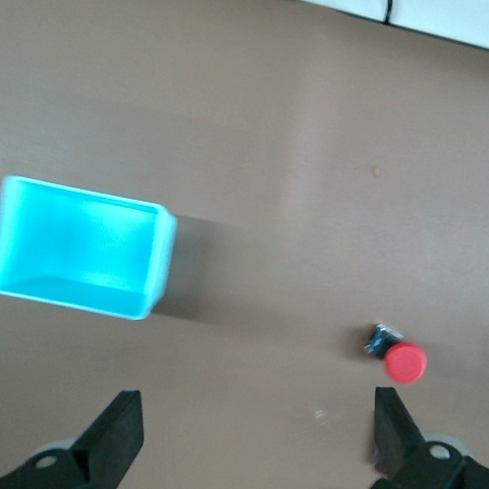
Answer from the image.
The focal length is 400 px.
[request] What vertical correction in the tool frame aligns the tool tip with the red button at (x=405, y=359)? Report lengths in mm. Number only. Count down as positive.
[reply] 55
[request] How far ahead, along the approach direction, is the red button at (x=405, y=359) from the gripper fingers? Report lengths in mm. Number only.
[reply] 191
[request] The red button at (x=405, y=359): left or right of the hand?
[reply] right
